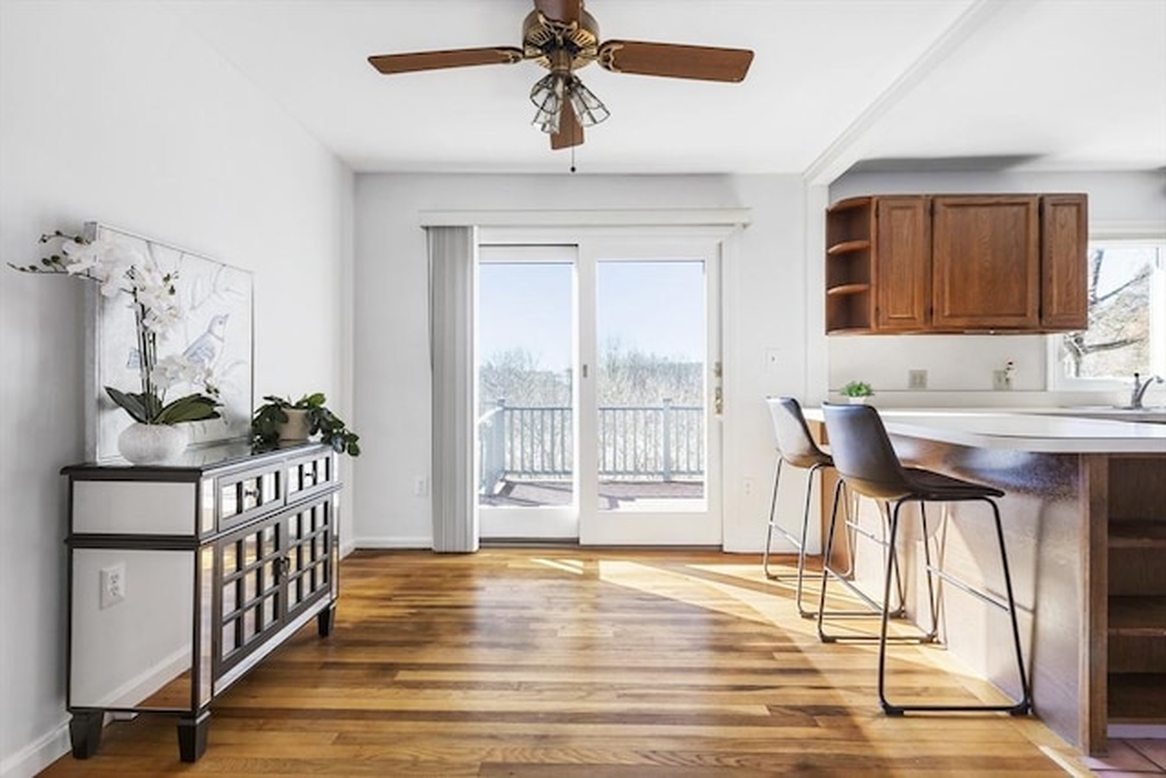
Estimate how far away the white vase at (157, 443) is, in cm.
179.9
